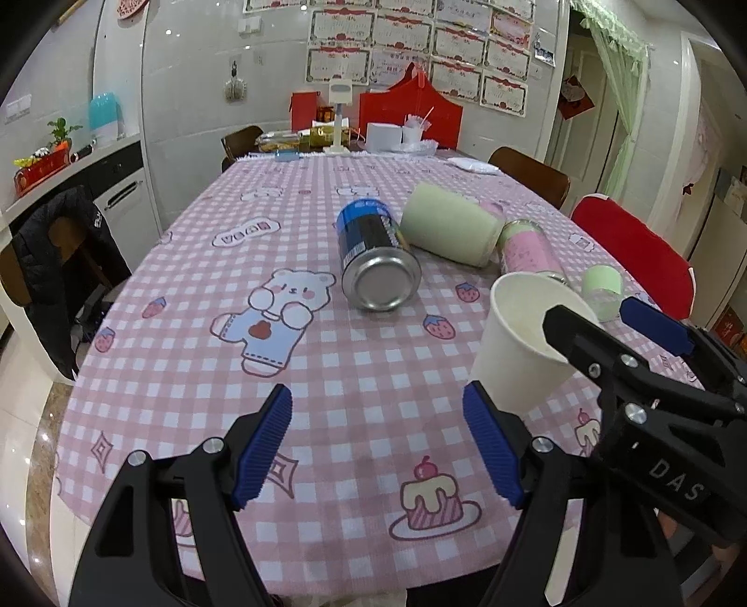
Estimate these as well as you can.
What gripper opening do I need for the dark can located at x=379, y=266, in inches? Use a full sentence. In reality, the dark can located at x=379, y=266 is 2.2 inches wide.
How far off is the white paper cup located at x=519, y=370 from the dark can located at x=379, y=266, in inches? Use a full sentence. The dark can located at x=379, y=266 and the white paper cup located at x=519, y=370 sit about 5.0 inches from each other.
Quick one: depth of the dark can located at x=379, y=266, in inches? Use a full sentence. The dark can located at x=379, y=266 has a depth from the camera of 8.6 inches.
